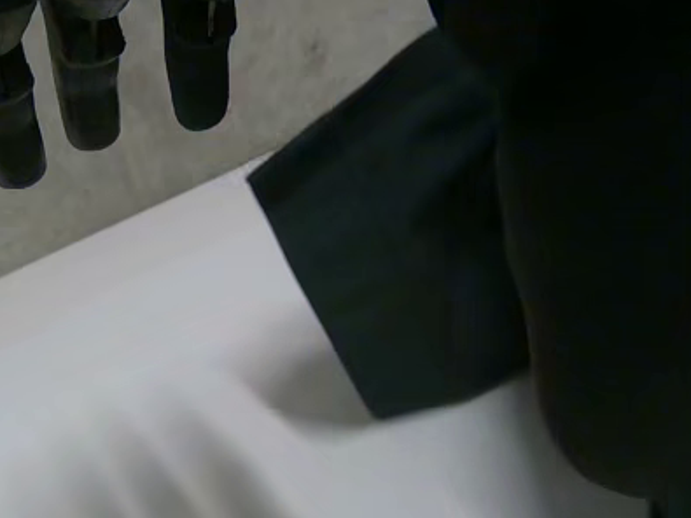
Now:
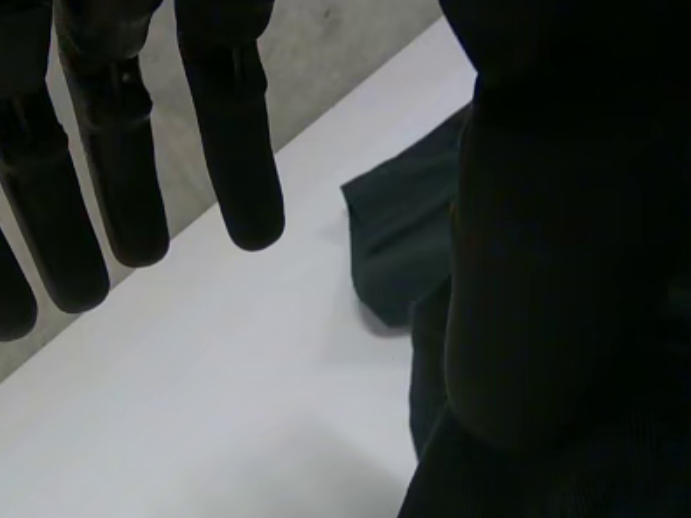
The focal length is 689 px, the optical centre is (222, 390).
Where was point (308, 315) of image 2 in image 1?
[238, 353]
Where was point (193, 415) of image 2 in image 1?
[75, 441]
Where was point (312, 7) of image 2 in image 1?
[300, 33]
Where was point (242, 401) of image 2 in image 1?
[139, 438]
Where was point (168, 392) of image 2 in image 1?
[52, 406]
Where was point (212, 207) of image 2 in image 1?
[148, 211]
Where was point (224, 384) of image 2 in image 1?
[122, 411]
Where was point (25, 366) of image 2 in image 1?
out of view
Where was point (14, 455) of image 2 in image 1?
out of view
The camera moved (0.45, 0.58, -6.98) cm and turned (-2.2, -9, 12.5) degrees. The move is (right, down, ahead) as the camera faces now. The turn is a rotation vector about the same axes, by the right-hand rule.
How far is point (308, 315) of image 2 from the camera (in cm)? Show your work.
Same point in image 1: (238, 353)
Lens distortion: small
Corrected for the turn = (238, 353) rotated by (2.2, 9, -12.5) degrees = (335, 311)
Disparity in x = 335 − 308 = 27 px
Pixels from centre = 335 − 222 = 113 px
Depth = (focal length × move right − pixels from centre × move ahead) / disparity = (689 × 0.45 − 113 × (-6.98)) / 27 = (310.05 − (-788.74)) / 27 = 1098.79 / 27 = 40.7 cm
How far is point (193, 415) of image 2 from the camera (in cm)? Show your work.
Same point in image 1: (75, 441)
Lens distortion: small
Corrected for the turn = (75, 441) rotated by (2.2, 9, -12.5) degrees = (196, 432)
Disparity in y = 432 − 415 = 17 px
Pixels from centre = 432 − 390 = 42 px
Depth = (focal length × move down − pixels from centre × move ahead) / disparity = (689 × 0.58 − 42 × (-6.98)) / 17 = (399.62 − (-293.16)) / 17 = 692.78 / 17 = 40.8 cm
